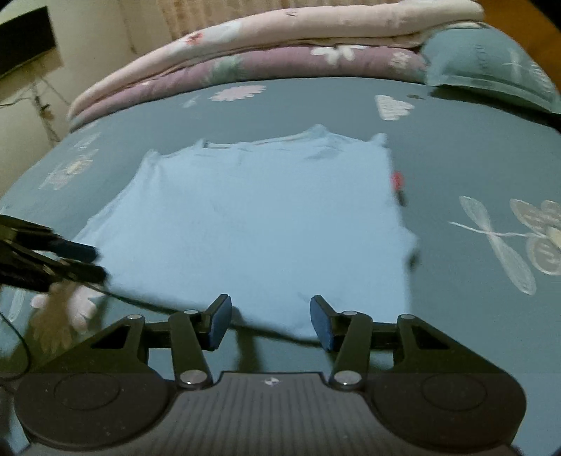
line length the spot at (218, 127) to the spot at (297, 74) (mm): 361
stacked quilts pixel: (280, 38)
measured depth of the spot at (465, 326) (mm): 142
